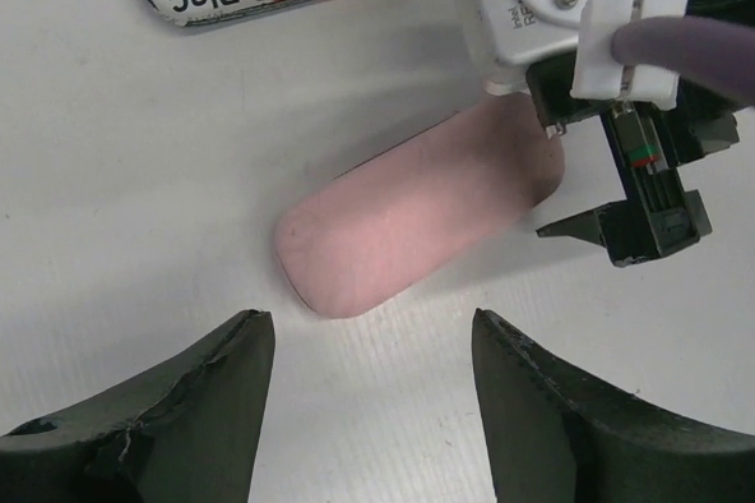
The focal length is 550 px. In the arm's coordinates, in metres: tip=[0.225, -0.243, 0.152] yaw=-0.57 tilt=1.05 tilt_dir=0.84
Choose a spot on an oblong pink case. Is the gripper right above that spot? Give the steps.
Oblong pink case: pixel (457, 184)
Going straight down, the gripper lands at: (315, 341)
Gap right in the picture ≈ 0.062 m
Gap up in the picture ≈ 0.075 m
Picture right, in the arm's axes = (cos(yaw), sin(yaw)) = (cos(-0.57), sin(-0.57)) = (0.842, -0.540)
Picture up, in the arm's axes = (-sin(yaw), cos(yaw)) = (0.540, 0.842)
Move = gap right × picture right + gap up × picture up = 0.062 × (0.842, -0.540) + 0.075 × (0.540, 0.842) = (0.093, 0.030) m
New position = tip + move = (0.225, -0.243) + (0.093, 0.030) = (0.318, -0.213) m
Length of the move = √(0.093² + 0.030²) = 0.098 m
Lined up (within 0.02 m)? 0.098 ≥ 0.02, so no
